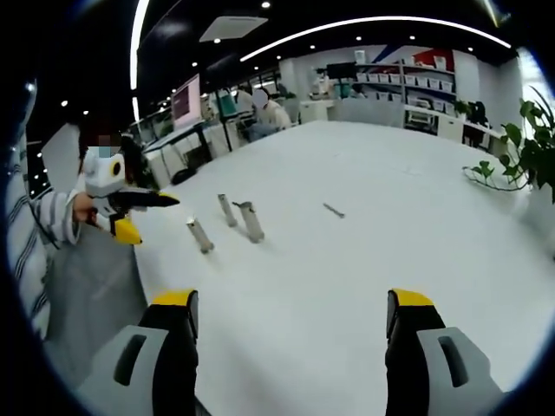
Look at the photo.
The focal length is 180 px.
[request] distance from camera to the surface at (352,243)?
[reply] I'd say 0.248m.
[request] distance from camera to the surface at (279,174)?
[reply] I'd say 0.474m.
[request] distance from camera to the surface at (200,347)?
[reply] I'd say 0.149m.
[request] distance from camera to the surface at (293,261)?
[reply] I'd say 0.241m.
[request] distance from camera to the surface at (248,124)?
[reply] I'd say 3.208m.
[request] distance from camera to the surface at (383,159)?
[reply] I'd say 0.467m.
